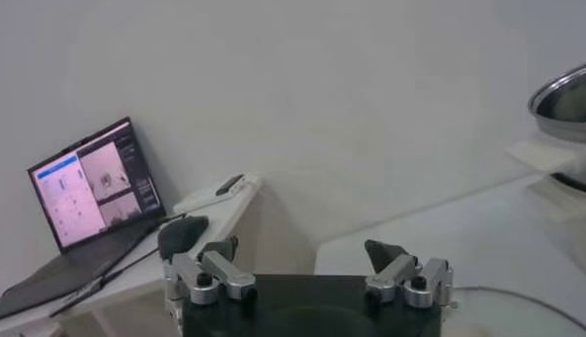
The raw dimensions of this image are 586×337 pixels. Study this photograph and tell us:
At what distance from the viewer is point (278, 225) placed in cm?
77.8

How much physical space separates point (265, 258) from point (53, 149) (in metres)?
0.61

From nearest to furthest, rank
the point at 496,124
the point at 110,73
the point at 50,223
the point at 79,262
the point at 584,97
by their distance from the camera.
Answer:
the point at 584,97 → the point at 496,124 → the point at 79,262 → the point at 110,73 → the point at 50,223

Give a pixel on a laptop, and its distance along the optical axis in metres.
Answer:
(86, 195), 0.806 metres

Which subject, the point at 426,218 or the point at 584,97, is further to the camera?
the point at 426,218

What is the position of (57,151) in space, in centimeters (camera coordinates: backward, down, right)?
(-82.2, -4.3, -60.5)

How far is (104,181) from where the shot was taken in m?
0.79

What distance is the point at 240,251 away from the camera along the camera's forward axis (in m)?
0.82

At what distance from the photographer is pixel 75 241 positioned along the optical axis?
0.84 m

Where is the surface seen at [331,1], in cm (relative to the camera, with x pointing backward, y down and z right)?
(-61.1, -31.7, 7.3)

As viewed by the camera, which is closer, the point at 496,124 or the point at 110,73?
the point at 496,124

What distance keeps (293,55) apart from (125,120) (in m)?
0.41

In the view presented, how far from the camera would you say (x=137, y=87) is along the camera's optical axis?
2.403 ft

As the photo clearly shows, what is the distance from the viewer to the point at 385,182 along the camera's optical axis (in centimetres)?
69.9

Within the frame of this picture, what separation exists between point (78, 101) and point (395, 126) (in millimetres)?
737

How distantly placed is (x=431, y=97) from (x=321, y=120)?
0.719 ft

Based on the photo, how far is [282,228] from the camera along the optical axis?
77.9cm

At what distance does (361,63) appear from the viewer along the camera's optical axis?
636 millimetres
